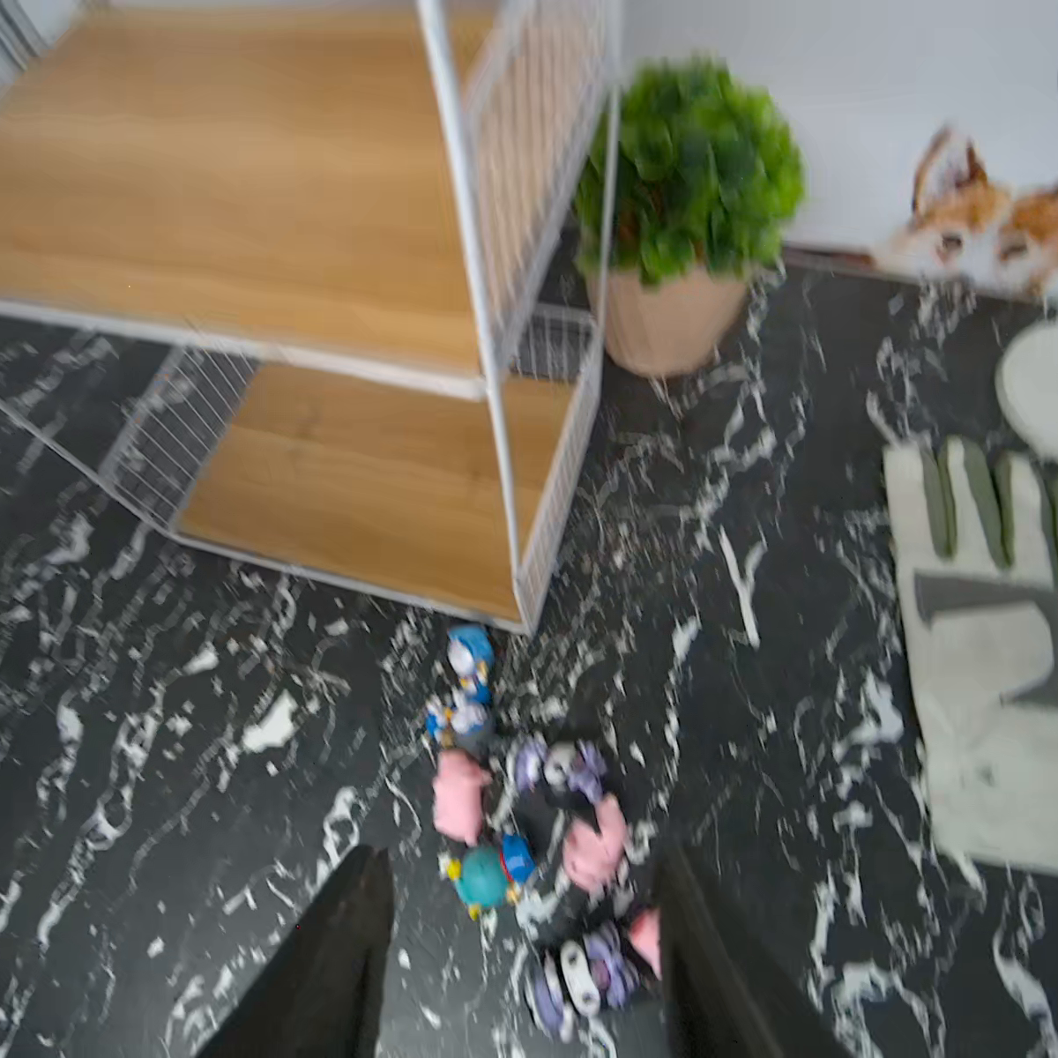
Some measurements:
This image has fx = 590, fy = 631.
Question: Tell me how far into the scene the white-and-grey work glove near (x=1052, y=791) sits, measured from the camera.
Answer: The camera is 34.8 cm from the white-and-grey work glove near (x=1052, y=791).

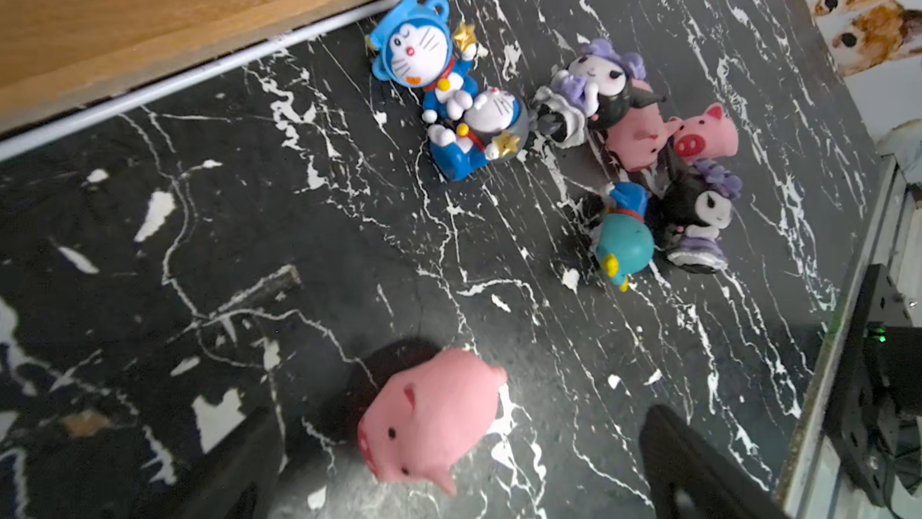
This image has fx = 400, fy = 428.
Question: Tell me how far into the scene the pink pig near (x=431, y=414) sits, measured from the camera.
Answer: The camera is 12.2 cm from the pink pig near (x=431, y=414).

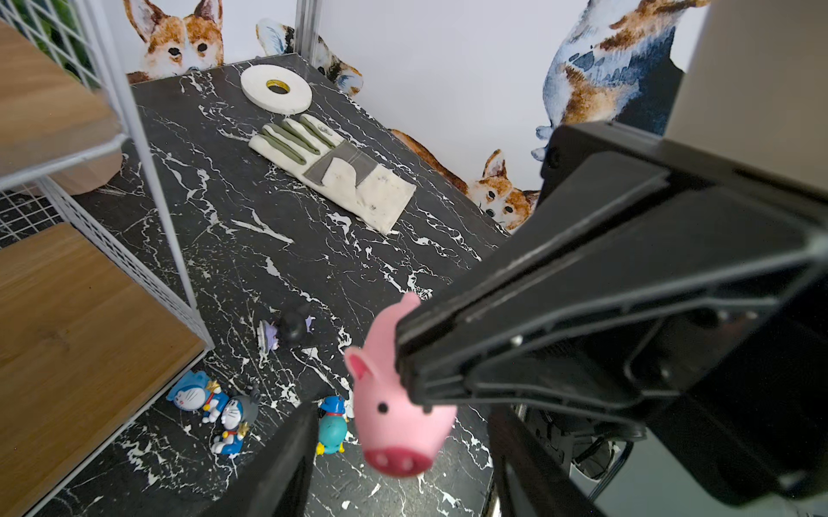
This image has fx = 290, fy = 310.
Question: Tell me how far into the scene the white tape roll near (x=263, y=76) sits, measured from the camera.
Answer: The camera is 53.3 cm from the white tape roll near (x=263, y=76).

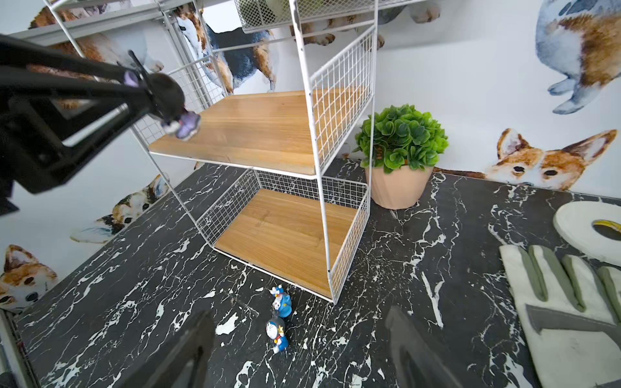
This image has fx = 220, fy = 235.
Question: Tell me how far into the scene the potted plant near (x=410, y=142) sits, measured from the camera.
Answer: The camera is 34.9 cm from the potted plant near (x=410, y=142).

